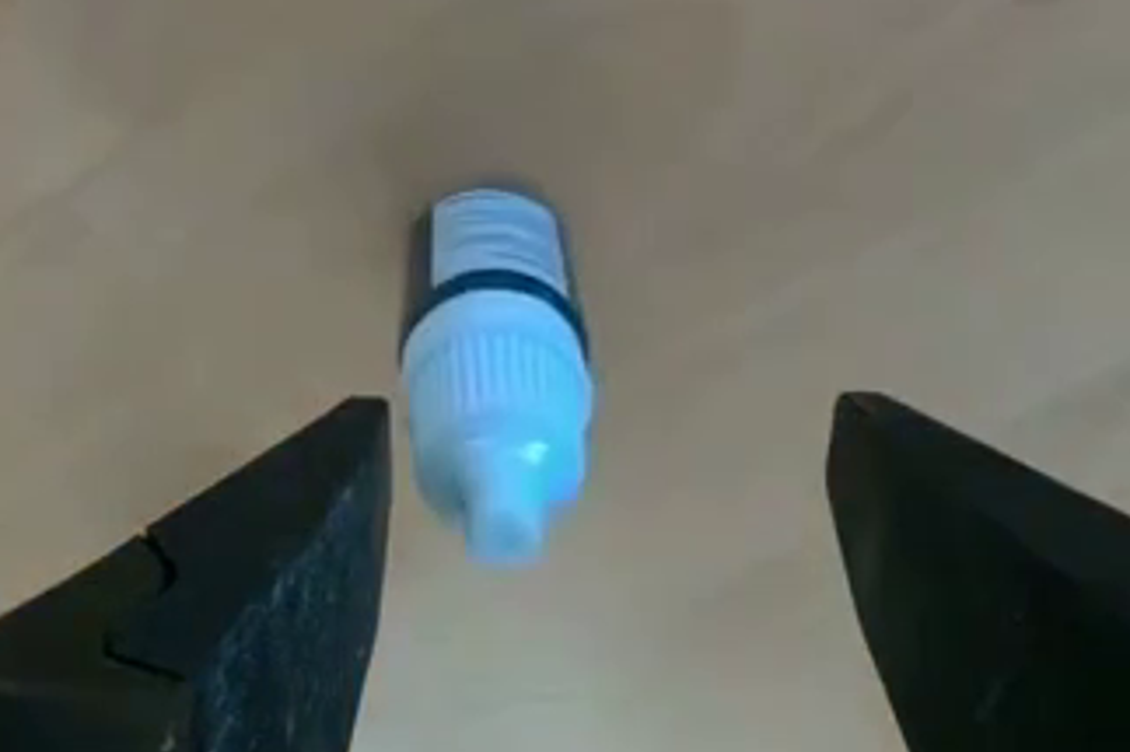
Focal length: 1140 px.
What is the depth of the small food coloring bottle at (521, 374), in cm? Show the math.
Physical span ≈ 1.7 cm
Opposite edges: (404, 374), (592, 374)
Apparent span = 592 − 404 = 188 px
Distance from the camera = focal length × physical span ÷ apparent span = 1140 × 1.7 ÷ 188 = 10.3 cm
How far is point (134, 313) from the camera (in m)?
0.133
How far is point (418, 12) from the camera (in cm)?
12.0
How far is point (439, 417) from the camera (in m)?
0.095
